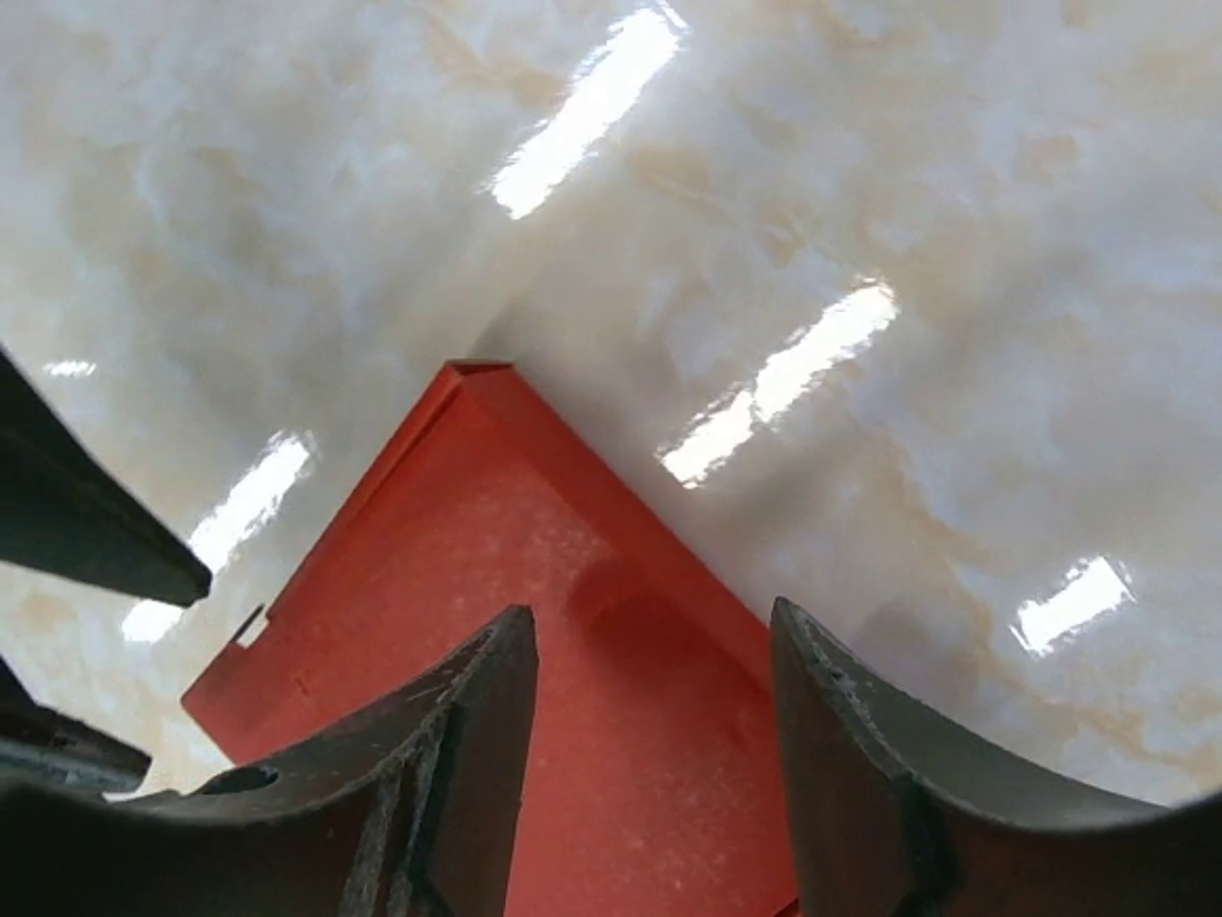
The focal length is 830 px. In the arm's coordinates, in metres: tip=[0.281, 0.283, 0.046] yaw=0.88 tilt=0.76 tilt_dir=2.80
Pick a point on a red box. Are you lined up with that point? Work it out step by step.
Red box: at (654, 890)
Going straight down, the gripper lands at: (666, 613)
Offset right in the picture ≈ -0.002 m
Offset up in the picture ≈ -0.057 m
Picture right, in the arm's axes = (cos(yaw), sin(yaw)) = (cos(0.88), sin(0.88)) = (0.637, 0.771)
Picture up, in the arm's axes = (-sin(yaw), cos(yaw)) = (-0.771, 0.637)
Move = offset right × picture right + offset up × picture up = -0.002 × (0.637, 0.771) + (-0.057) × (-0.771, 0.637) = (0.043, -0.038) m
Target = tip + move = (0.281, 0.283) + (0.043, -0.038) = (0.324, 0.245) m
Length of the move = √(0.043² + (-0.038)²) = 0.057 m
Lined up (within 0.02 m)? 0.057 ≥ 0.02, so no
